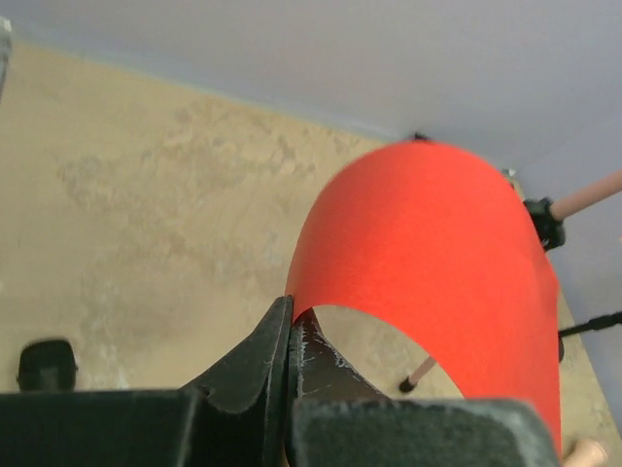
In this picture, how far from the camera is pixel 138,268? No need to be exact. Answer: 51 cm
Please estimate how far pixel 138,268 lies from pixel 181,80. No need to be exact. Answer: 33 cm
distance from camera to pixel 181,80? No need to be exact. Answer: 67 cm
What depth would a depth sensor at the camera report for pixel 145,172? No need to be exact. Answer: 57 cm
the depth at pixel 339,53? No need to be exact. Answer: 70 cm
